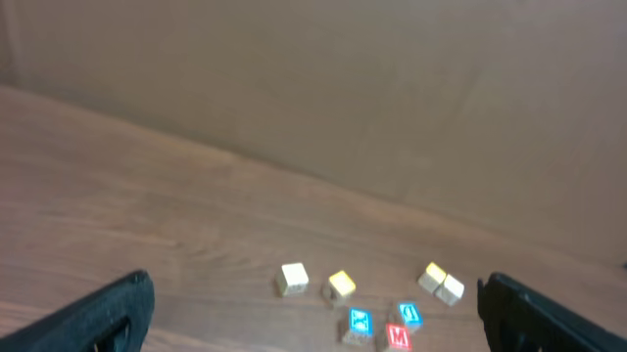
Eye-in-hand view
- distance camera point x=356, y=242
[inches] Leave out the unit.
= 22.0
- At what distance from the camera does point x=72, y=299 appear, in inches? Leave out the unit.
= 13.2
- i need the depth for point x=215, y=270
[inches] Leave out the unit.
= 16.6
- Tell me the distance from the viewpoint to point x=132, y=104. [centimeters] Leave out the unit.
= 59.6
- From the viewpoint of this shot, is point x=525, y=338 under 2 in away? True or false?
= false
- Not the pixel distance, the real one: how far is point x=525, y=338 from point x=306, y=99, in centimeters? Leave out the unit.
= 54.5
